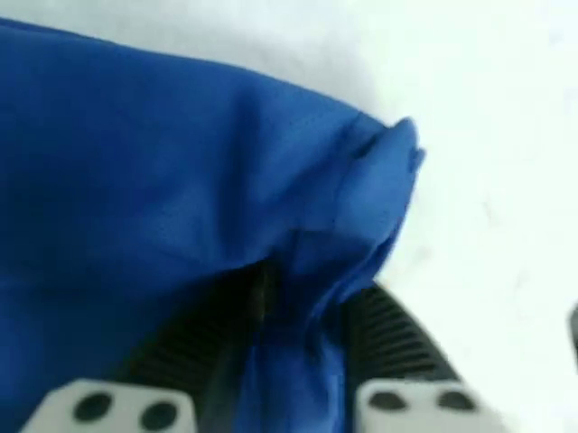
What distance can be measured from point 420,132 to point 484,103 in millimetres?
16

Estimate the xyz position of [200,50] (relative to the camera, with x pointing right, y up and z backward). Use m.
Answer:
(-0.024, 0.041, -0.100)

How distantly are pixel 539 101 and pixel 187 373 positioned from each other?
0.101 m

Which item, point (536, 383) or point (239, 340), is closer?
point (239, 340)

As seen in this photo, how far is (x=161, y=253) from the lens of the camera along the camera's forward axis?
11.1 centimetres

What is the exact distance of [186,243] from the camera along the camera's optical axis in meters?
0.110

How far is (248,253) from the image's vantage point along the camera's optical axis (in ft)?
0.363

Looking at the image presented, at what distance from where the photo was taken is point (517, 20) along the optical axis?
0.092 m

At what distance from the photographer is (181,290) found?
0.117 meters

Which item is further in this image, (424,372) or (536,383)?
(536,383)

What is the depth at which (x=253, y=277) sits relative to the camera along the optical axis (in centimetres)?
11.6

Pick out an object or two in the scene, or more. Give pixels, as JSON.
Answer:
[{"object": "blue shirt", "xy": [163, 153]}]

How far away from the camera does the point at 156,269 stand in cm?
11.3

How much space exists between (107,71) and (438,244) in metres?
0.096

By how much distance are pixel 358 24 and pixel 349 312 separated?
7.0cm

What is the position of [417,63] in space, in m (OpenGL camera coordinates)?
(0.028, 0.036, -0.097)

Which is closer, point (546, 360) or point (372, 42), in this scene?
point (372, 42)

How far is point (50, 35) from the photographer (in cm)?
9.8
